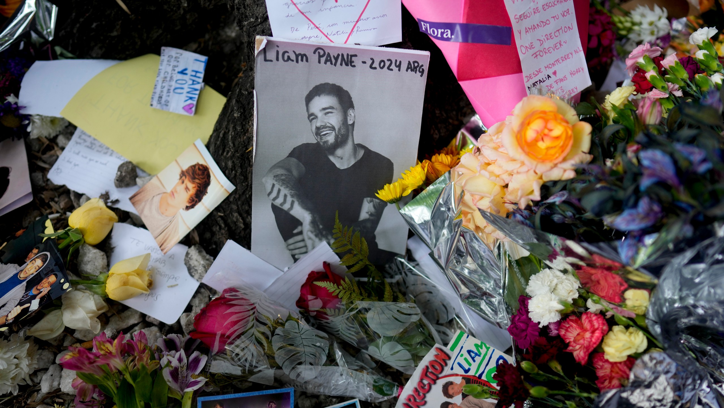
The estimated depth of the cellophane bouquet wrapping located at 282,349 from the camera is 19.3 inches.
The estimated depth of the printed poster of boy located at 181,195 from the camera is 24.4 inches.
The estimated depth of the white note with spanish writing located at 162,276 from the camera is 24.2 inches.
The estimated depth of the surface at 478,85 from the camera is 20.4 inches.
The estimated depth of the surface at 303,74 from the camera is 21.9 inches.
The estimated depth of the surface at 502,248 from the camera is 18.5 inches.
